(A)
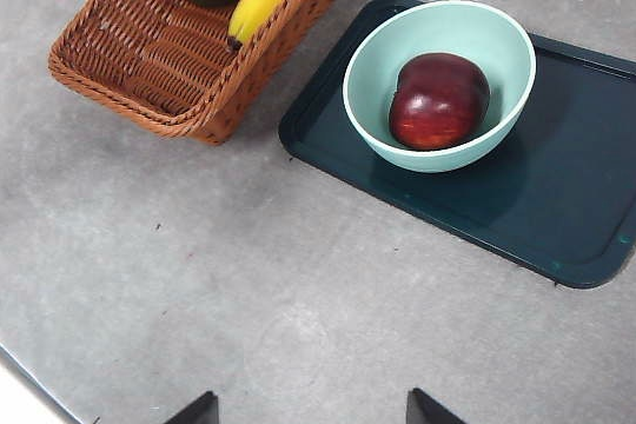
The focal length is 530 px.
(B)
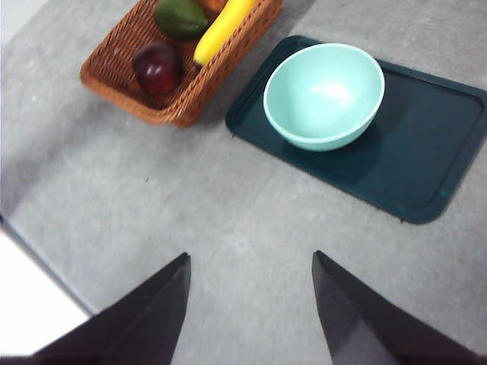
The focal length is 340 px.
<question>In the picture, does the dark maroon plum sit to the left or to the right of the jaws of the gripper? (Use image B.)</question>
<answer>left</answer>
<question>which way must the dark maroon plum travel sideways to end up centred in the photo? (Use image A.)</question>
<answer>left</answer>
